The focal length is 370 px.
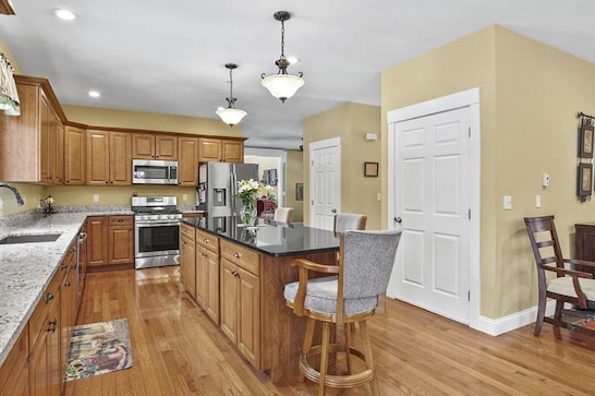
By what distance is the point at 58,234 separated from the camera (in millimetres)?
2962

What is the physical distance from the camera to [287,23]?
9.97ft

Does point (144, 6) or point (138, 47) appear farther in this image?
point (138, 47)

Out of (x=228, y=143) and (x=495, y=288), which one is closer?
(x=495, y=288)

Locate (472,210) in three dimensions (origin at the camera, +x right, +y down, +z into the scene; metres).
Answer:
(1.52, 0.10, 3.26)

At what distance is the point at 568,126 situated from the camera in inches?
147

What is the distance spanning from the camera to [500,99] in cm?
312

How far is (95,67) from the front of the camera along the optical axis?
3.99m

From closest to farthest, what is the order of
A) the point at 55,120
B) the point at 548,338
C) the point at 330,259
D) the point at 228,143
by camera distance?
1. the point at 330,259
2. the point at 548,338
3. the point at 55,120
4. the point at 228,143

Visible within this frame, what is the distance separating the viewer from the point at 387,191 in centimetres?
415

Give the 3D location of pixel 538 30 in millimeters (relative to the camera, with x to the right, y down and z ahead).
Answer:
(2070, -1443, 3201)

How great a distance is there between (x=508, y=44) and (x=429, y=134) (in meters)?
0.98

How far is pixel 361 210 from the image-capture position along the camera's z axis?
595cm

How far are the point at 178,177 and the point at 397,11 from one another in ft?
14.7

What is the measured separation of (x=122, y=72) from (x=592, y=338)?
5.18 metres

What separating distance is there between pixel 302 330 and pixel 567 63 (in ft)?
12.1

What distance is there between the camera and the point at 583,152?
12.7 ft

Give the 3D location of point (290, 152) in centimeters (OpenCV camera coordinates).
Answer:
(-21, -134, 1076)

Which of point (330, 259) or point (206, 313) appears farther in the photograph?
point (206, 313)

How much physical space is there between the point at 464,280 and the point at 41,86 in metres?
4.14

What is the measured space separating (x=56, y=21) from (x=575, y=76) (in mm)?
4898

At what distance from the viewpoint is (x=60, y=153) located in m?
4.79

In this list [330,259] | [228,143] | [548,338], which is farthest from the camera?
[228,143]
